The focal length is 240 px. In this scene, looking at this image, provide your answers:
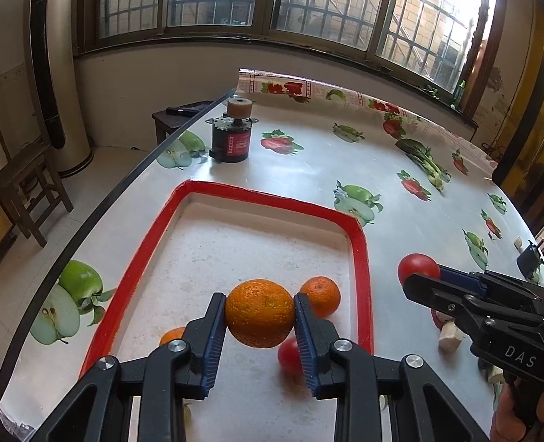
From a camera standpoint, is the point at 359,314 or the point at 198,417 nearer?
the point at 198,417

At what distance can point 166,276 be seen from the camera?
205 mm

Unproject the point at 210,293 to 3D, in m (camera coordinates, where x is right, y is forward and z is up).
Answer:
(-0.054, 0.202, -0.064)

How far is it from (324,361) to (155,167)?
0.297 m

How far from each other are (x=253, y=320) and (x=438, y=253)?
0.322 meters

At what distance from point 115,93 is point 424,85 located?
2.038 meters

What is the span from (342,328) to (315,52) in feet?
4.327

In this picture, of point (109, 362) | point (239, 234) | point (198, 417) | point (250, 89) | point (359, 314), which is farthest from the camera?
point (250, 89)

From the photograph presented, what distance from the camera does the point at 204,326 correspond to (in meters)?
0.089

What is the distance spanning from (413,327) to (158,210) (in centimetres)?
31.2

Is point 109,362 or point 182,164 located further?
point 182,164

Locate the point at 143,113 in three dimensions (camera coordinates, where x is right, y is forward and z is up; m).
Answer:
(-0.894, 1.422, 0.782)

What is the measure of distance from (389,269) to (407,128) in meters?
0.501

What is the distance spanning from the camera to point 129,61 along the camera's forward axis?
3.734 ft

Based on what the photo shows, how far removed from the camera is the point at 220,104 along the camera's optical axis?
0.475 metres

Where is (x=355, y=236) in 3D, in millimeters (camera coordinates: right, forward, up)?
(94, 260, -16)

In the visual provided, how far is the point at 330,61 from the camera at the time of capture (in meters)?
1.067

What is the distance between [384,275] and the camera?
9.95 inches

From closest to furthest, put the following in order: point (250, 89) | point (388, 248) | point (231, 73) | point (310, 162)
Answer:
point (388, 248) < point (310, 162) < point (250, 89) < point (231, 73)

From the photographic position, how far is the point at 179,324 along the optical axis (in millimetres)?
176

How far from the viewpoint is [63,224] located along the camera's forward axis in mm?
1065

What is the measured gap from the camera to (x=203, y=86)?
4.164 ft

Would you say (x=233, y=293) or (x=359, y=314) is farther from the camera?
(x=359, y=314)
